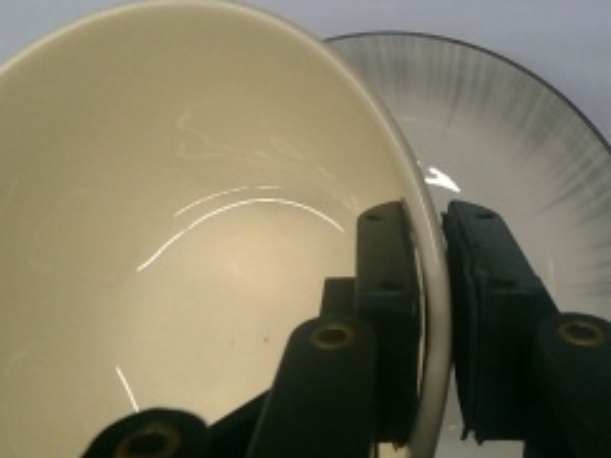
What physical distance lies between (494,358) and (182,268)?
113 millimetres

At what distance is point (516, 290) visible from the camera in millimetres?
68

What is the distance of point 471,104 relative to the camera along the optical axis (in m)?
0.179

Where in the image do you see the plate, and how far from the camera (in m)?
(551, 174), 0.168 m

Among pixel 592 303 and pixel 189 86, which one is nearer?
pixel 189 86

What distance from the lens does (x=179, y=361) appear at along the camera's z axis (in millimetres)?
159

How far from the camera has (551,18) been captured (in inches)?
7.78

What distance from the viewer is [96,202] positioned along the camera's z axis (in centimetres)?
16.6

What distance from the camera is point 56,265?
0.558 ft

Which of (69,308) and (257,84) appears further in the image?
(69,308)

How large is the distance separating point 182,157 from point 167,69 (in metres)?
0.031

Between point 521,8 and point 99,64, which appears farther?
point 521,8

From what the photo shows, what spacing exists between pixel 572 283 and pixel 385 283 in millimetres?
120

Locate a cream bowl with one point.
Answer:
(426, 313)

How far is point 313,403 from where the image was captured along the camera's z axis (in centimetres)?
5.7

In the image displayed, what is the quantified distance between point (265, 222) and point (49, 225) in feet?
0.204

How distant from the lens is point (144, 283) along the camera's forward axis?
0.558 ft

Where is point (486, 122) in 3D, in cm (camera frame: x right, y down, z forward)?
(6.1, -3.6, 17.8)

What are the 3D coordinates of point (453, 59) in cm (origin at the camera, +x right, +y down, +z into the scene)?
(5.0, -5.7, 17.8)
